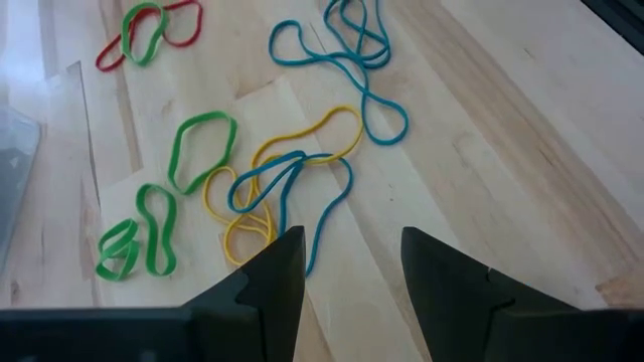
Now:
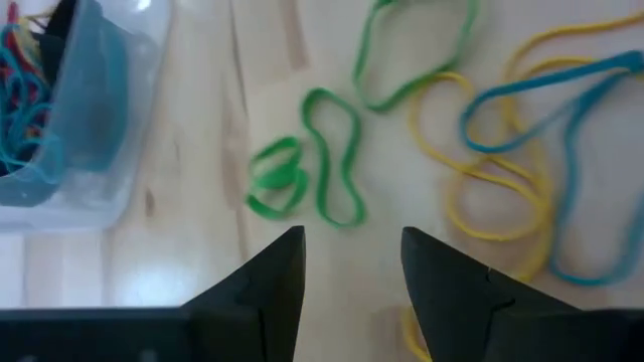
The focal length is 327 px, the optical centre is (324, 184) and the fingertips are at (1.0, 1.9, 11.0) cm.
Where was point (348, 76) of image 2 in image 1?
[168, 173]
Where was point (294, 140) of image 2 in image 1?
[131, 221]
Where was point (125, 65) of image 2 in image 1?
out of view
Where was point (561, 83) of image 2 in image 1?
[274, 167]
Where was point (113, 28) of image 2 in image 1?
out of view
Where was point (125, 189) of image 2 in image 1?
out of view
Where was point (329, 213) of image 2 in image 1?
[156, 267]
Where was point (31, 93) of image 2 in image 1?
out of view
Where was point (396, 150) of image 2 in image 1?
[196, 218]
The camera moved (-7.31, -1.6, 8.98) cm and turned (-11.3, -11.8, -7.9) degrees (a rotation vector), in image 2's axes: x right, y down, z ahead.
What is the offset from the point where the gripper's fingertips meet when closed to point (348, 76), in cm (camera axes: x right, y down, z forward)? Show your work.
In image 1: (168, 173)
Lens distortion: small
Corrected for the turn = (168, 173) rotated by (11.3, 11.8, 7.9) degrees = (248, 94)
Disparity in x = 248 - 348 = -100 px
Pixels from centre = 248 - 324 = -76 px
Depth = (focal length * move right - pixels from centre * move ahead) / disparity = (327 * (-7.31) - (-76) * 8.98) / (-100) = (-2390.37 - (-682.48)) / (-100) = -1707.89 / (-100) = 17.1 cm
Right of the camera = (x - centre x) * depth / focal length = (348 - 324) * 17.1 / 327 = 1.3 cm
Down from the camera = (y - centre y) * depth / focal length = (76 - 184) * 17.1 / 327 = -5.6 cm
Offset = (right, down, depth) - fingertips = (1.3, -5.6, 17.1) - (1.0, 1.9, 11.0) = (0.3, -7.5, 6.1) cm
Would closing now pinch that exact spot? no
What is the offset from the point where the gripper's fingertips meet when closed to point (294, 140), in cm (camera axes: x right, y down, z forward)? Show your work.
In image 1: (131, 221)
Lens distortion: small
Corrected for the turn = (131, 221) rotated by (11.3, 11.8, 7.9) degrees = (214, 136)
Disparity in x = 214 - 294 = -80 px
Pixels from centre = 214 - 324 = -110 px
Depth = (focal length * move right - pixels from centre * move ahead) / disparity = (327 * (-7.31) - (-110) * 8.98) / (-80) = (-2390.37 - (-987.8)) / (-80) = -1402.57 / (-80) = 17.5 cm
Right of the camera = (x - centre x) * depth / focal length = (294 - 324) * 17.5 / 327 = -1.6 cm
Down from the camera = (y - centre y) * depth / focal length = (140 - 184) * 17.5 / 327 = -2.4 cm
Offset = (right, down, depth) - fingertips = (-1.6, -2.4, 17.5) - (1.0, 1.9, 11.0) = (-2.6, -4.3, 6.5) cm
Would closing now pinch that exact spot? no
